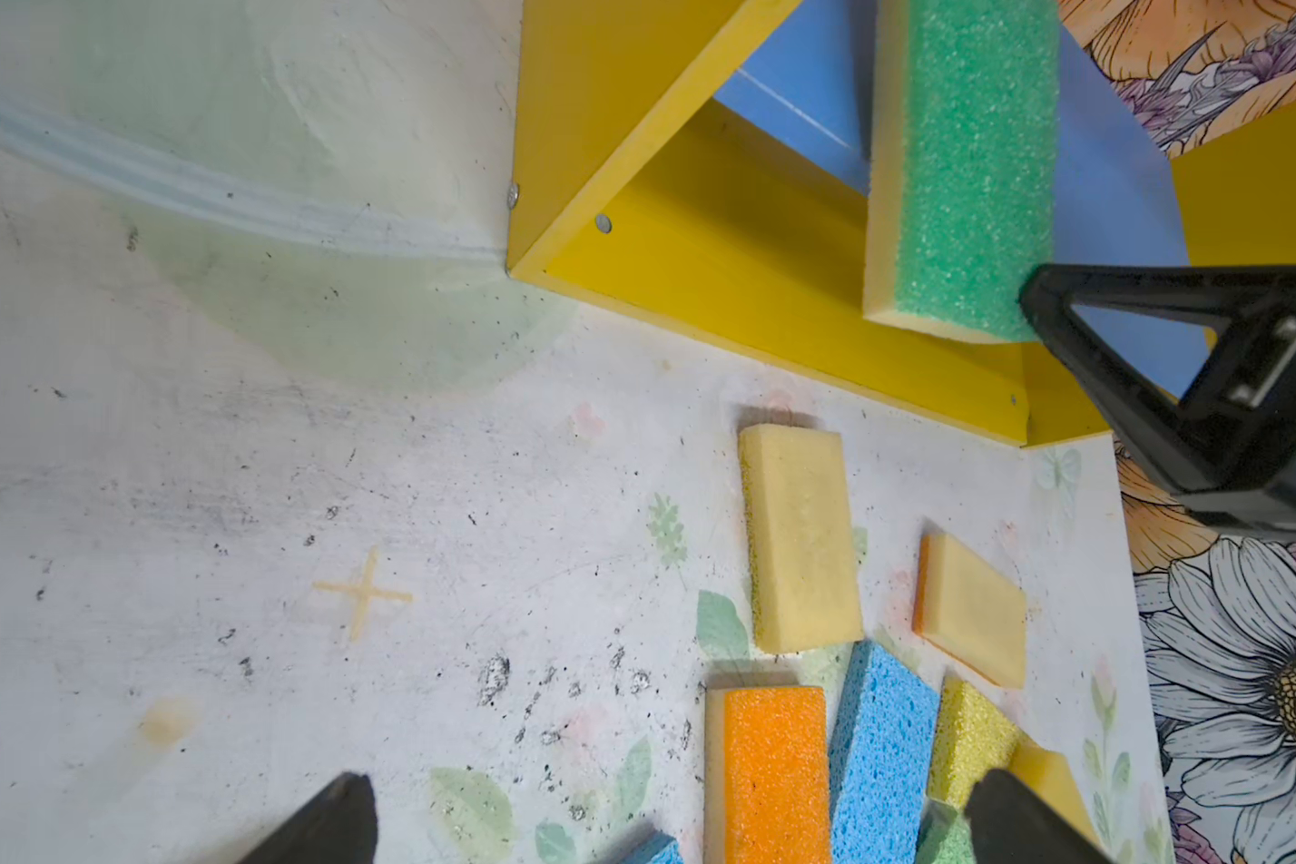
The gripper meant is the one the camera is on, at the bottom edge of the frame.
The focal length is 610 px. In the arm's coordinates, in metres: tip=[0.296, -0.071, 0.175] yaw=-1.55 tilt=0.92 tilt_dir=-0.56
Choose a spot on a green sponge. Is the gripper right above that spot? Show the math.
Green sponge: pixel (967, 135)
Spot straight below the gripper: (405, 716)
Gap right in the image ≈ 0.115 m
Gap up in the image ≈ 0.172 m
Image right, in the arm's axes = (cos(yaw), sin(yaw)) = (cos(-1.55), sin(-1.55)) = (0.021, -1.000)
Image up, in the arm's axes = (-sin(yaw), cos(yaw)) = (1.000, 0.021)
Move = gap right × image right + gap up × image up = 0.115 × (0.021, -1.000) + 0.172 × (1.000, 0.021) = (0.174, -0.111) m
Target = tip + move = (0.296, -0.071) + (0.174, -0.111) = (0.470, -0.182) m
Length of the move = √(0.174² + (-0.111)²) = 0.206 m
Lined up (within 0.02 m)? 0.206 ≥ 0.02, so no
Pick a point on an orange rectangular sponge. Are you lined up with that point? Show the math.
Orange rectangular sponge: pixel (770, 835)
Spot straight below the gripper: (405, 716)
Gap right in the image ≈ 0.167 m
Gap up in the image ≈ -0.059 m
Image right, in the arm's axes = (cos(yaw), sin(yaw)) = (cos(-1.55), sin(-1.55)) = (0.021, -1.000)
Image up, in the arm's axes = (-sin(yaw), cos(yaw)) = (1.000, 0.021)
Move = gap right × image right + gap up × image up = 0.167 × (0.021, -1.000) + (-0.059) × (1.000, 0.021) = (-0.055, -0.168) m
Target = tip + move = (0.296, -0.071) + (-0.055, -0.168) = (0.241, -0.239) m
Length of the move = √((-0.055)² + (-0.168)²) = 0.177 m
Lined up (within 0.02 m)? 0.177 ≥ 0.02, so no
